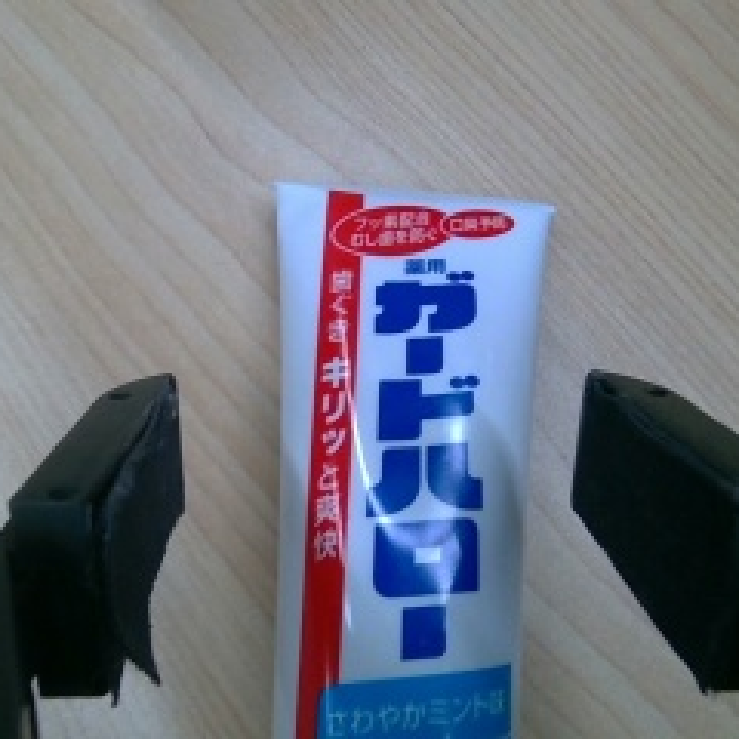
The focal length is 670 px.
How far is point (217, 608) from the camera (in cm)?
13.6
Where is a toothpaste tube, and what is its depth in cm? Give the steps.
Position in the image: (411, 266)
Edge pixels: (283, 461), (526, 463)
Apparent span = √((526 − 283)² + (463 − 461)²) = 243 px
Real span ≈ 4.2 cm
Depth = focal length × real span ÷ apparent span = 670 × 4.2 ÷ 243 = 11.6 cm
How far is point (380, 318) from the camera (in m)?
0.122
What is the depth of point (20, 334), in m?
0.145
